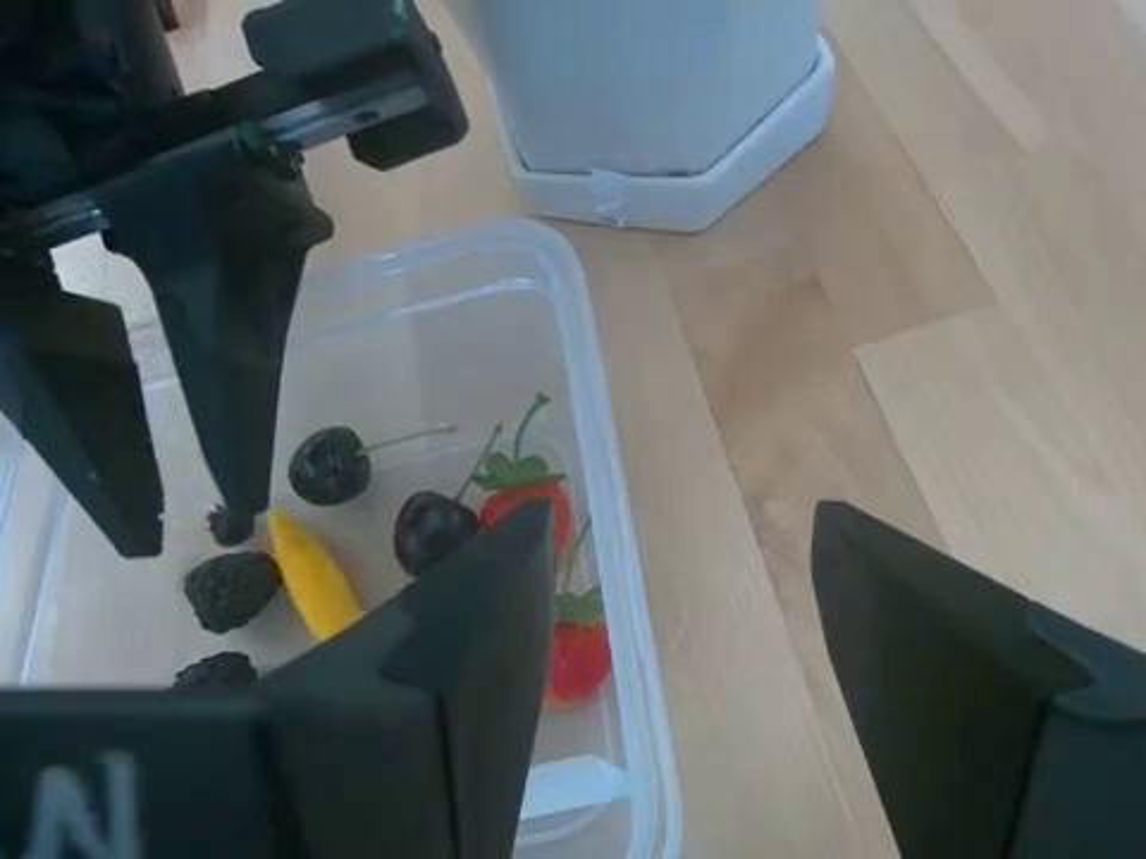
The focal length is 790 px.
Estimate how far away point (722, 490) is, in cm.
22.8
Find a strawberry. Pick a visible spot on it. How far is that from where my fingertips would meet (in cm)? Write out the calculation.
Where the fingertips would meet: at (685, 563), depth ~ 10.9 cm
Strawberry: at (581, 645), depth ~ 19.8 cm
Forward = object depth - fingertip depth = 19.8 - 10.9 = 8.9 cm
Right of the fingertips ~ -1.8 cm
Down from the fingertips ~ 3.6 cm
Total distance = sqrt(forward**2 + right**2 + down**2) = sqrt(8.9**2 + (-1.8)**2 + 3.6**2) = 9.8 cm
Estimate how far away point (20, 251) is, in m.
0.177
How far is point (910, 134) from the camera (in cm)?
27.2
